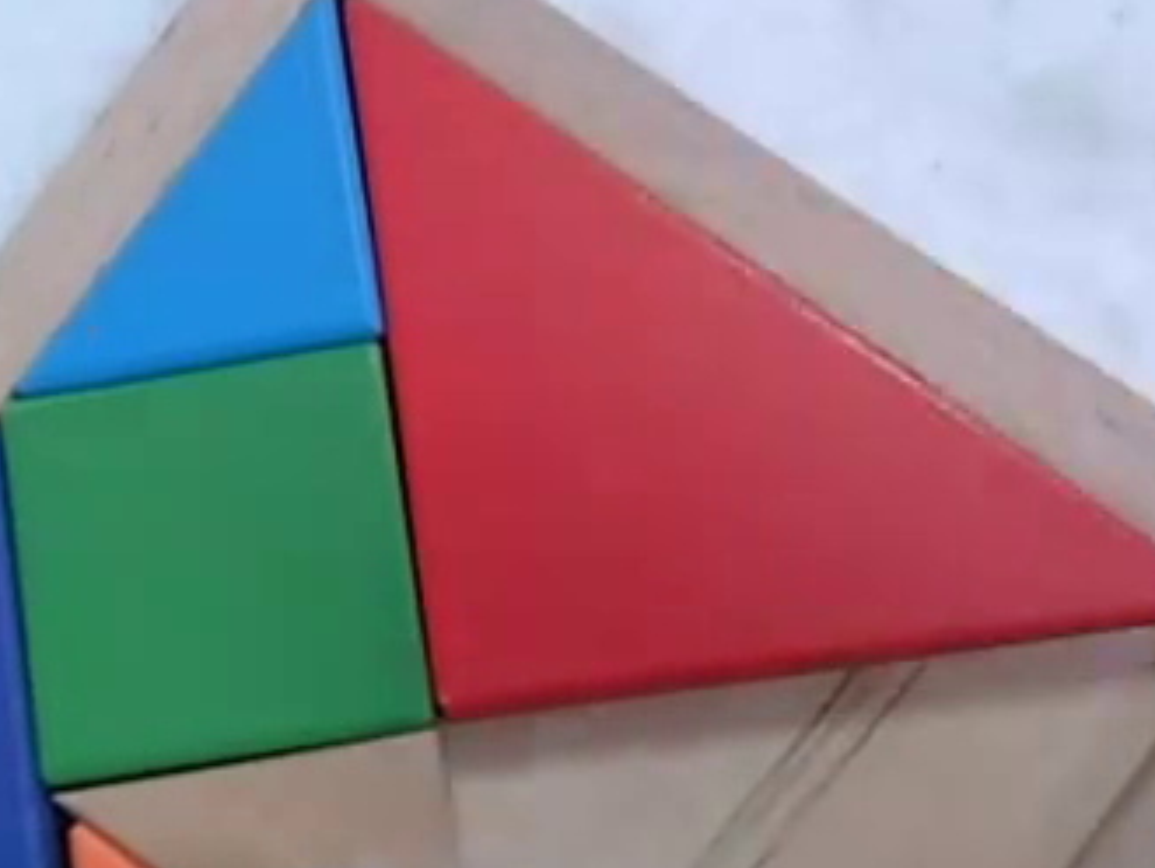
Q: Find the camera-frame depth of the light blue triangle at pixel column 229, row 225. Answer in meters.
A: about 0.144 m
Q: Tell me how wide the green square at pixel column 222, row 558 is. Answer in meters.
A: about 0.035 m
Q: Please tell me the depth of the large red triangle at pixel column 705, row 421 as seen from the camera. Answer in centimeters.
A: about 14.0 cm
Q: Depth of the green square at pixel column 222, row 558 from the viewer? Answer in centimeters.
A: about 14.1 cm
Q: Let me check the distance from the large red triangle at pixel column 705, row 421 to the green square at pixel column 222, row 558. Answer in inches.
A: about 1.8 in
